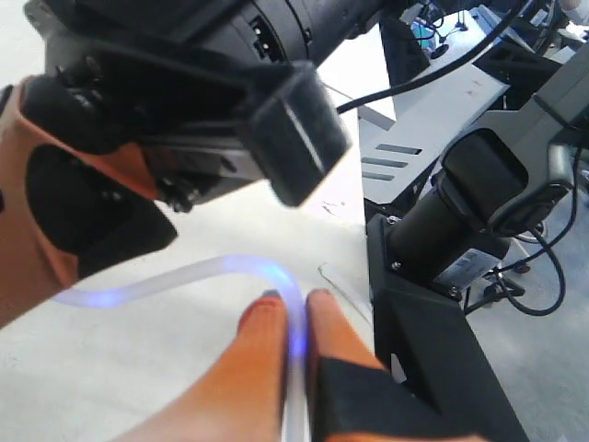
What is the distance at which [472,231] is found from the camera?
1.333 feet

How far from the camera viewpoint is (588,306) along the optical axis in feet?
6.890

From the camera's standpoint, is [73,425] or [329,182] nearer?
[73,425]

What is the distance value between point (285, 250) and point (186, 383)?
0.523ft

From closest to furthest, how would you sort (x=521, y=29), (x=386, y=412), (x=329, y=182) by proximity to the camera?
(x=386, y=412), (x=329, y=182), (x=521, y=29)

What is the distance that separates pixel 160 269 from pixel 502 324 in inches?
66.06

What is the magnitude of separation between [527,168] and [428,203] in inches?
3.75

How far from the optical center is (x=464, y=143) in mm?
391

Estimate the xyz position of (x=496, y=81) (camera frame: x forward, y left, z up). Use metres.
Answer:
(1.339, -0.595, 0.349)

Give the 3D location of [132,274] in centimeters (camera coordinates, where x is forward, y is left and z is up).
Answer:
(33.7, 11.9, -5.5)

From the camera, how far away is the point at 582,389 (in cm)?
164.9

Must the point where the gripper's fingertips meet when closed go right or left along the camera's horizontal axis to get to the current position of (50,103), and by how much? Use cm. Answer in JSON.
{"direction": "left", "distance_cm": 7.4}

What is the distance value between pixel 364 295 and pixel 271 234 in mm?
106

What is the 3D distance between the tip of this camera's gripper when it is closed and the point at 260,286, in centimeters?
26.9

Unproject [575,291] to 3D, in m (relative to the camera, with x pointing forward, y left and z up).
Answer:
(2.145, -1.324, -0.425)

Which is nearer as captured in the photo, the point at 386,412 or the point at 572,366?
the point at 386,412

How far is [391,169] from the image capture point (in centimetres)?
149.7

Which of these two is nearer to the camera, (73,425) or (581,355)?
(73,425)

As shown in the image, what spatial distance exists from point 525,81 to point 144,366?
4.490 feet

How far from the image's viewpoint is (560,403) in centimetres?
154.5

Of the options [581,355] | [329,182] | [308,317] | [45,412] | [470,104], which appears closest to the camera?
[308,317]

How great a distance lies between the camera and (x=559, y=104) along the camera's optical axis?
34.5 centimetres

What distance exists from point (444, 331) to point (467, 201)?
13.4 centimetres

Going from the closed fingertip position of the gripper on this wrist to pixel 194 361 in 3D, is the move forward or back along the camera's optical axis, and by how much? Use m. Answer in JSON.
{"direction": "forward", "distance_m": 0.193}

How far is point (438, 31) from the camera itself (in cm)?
133.5

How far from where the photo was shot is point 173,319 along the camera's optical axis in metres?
0.328

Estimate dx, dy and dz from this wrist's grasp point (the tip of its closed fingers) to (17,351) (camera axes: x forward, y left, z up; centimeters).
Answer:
(14.9, 16.4, -5.7)
